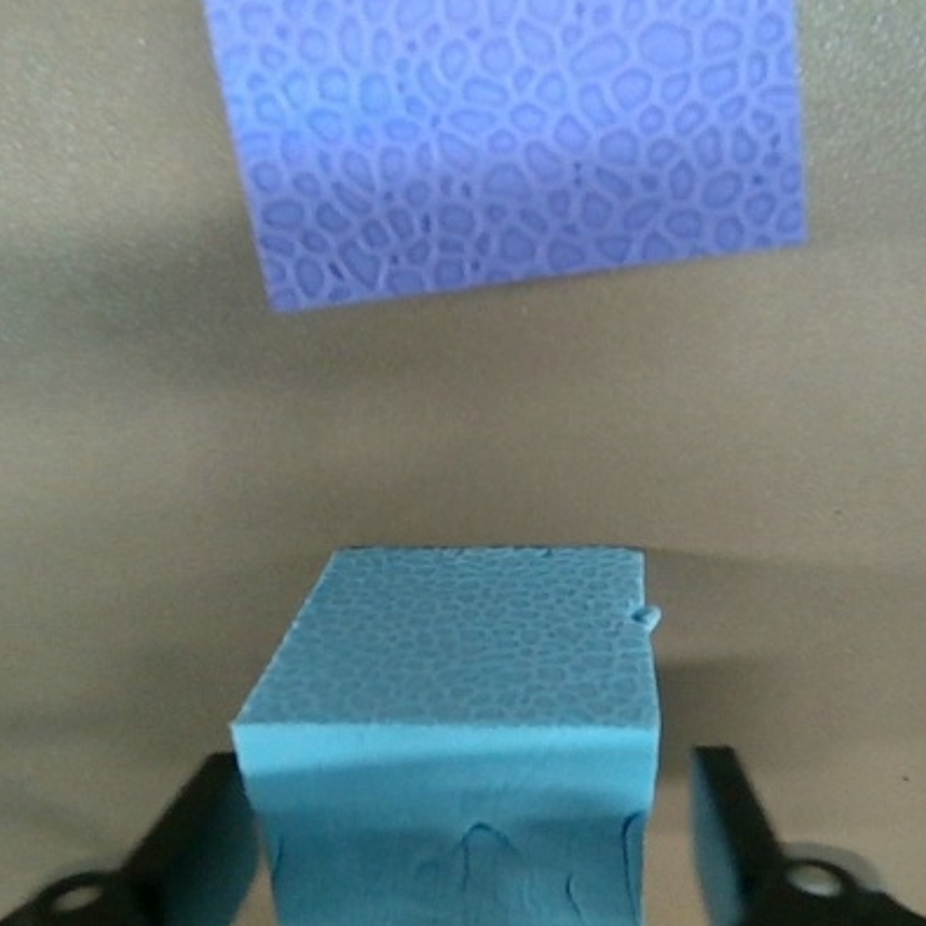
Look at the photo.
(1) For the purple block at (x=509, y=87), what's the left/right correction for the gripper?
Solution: Right by 0.7 cm
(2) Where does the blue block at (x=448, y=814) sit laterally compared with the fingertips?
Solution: Left by 0.1 cm
